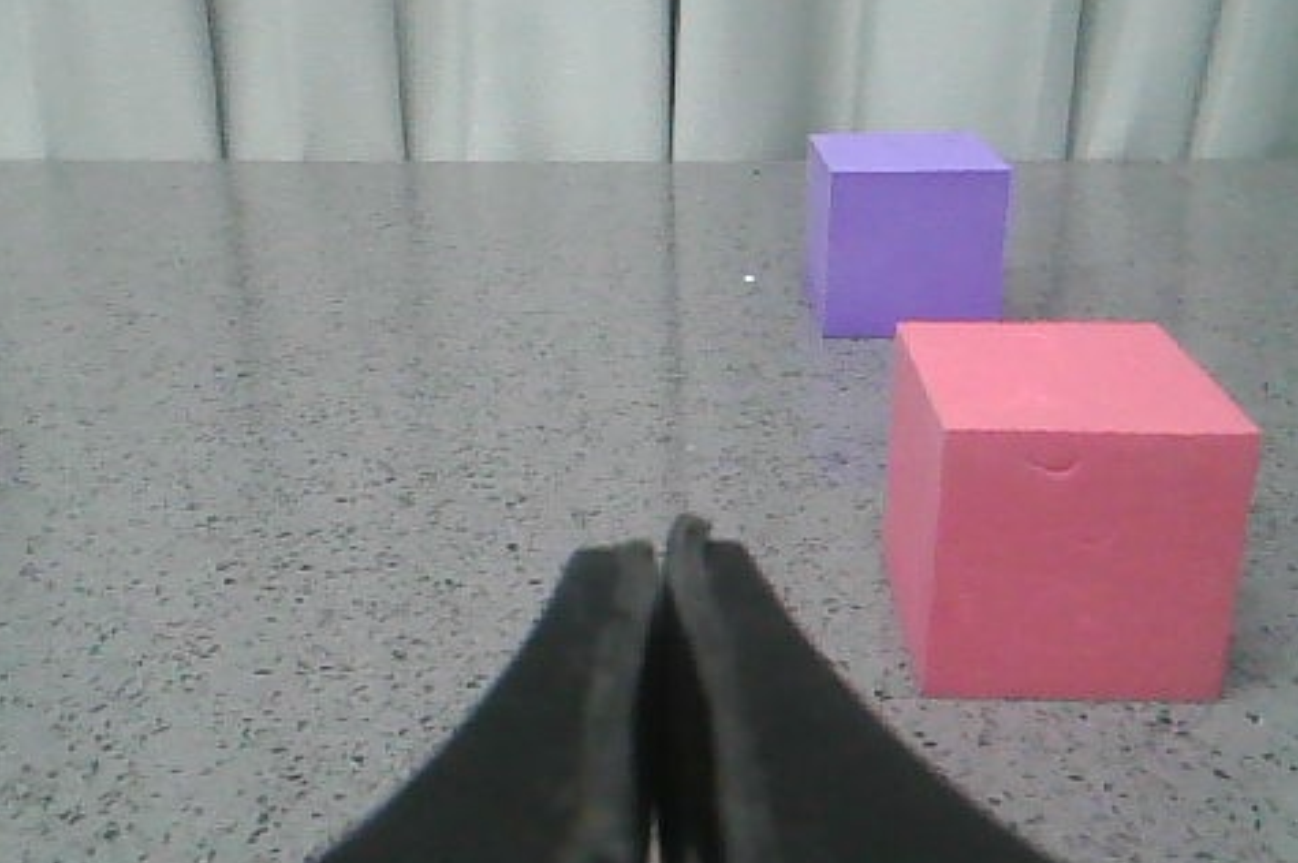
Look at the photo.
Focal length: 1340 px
Question: Measure the width of the pink-red cube @ <1075, 465> from the image. Measure in cm. Just the number.
Answer: 7.5

Question: what is distance of the pink-red cube @ <1075, 465> to the camera
Measure in cm. Just the number.
Answer: 25.1

